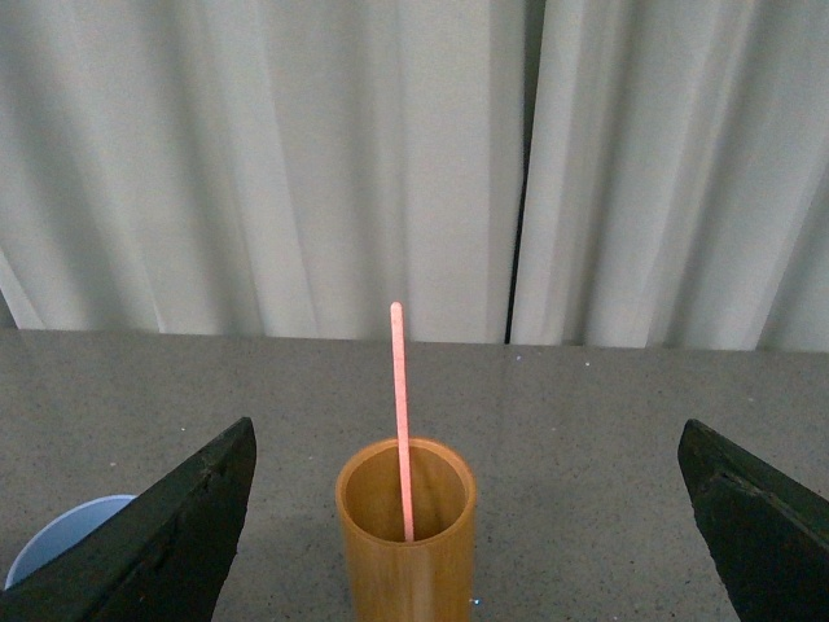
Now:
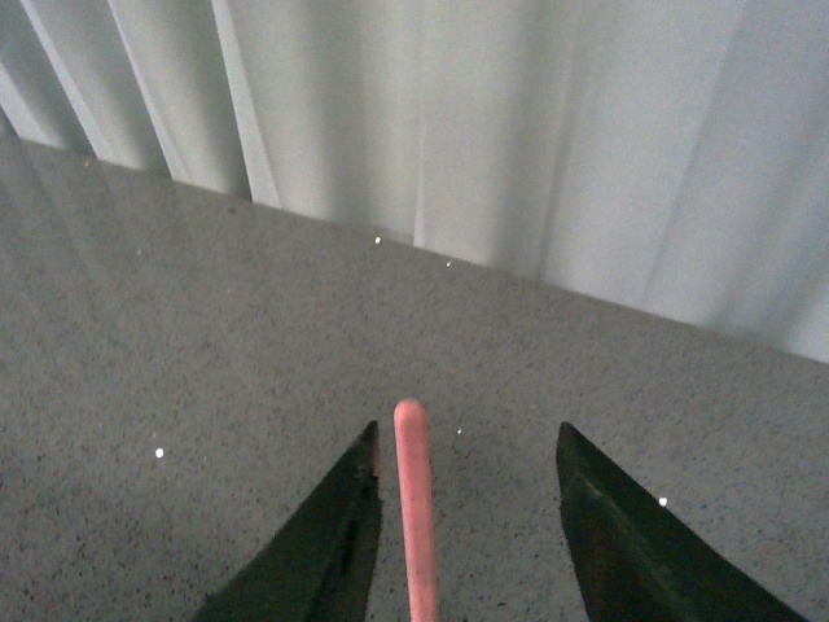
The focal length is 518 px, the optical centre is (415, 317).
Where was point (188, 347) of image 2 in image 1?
out of view
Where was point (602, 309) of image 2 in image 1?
[292, 343]
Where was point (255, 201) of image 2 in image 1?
[19, 326]
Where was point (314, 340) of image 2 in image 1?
[71, 407]
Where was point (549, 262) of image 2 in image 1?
[259, 322]
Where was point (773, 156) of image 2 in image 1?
[344, 228]
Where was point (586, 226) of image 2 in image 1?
[267, 291]
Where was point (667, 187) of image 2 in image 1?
[296, 256]
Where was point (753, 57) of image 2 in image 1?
[303, 180]
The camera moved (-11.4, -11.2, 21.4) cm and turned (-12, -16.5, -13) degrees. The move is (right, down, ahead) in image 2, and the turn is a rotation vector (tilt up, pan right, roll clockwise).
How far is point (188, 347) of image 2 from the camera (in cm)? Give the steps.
Match in image 1: out of view, so can't triangulate
Depth ≈ 41.0 cm
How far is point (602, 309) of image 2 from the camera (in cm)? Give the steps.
Match in image 1: (292, 343)
Lens distortion: small
Without the rotation = (292, 343) rotated by (12, 16.5, 13) degrees = (452, 223)
Parallax in x = 452 - 602 = -150 px
Pixels from centre = 452 - 415 = 37 px
Depth = (focal length * move right - pixels from centre * move ahead) / parallax = (518 * (-11.4) - 37 * 21.4) / (-150) = (-5905.2 - 791.8) / (-150) = -6697 / (-150) = 44.6 cm
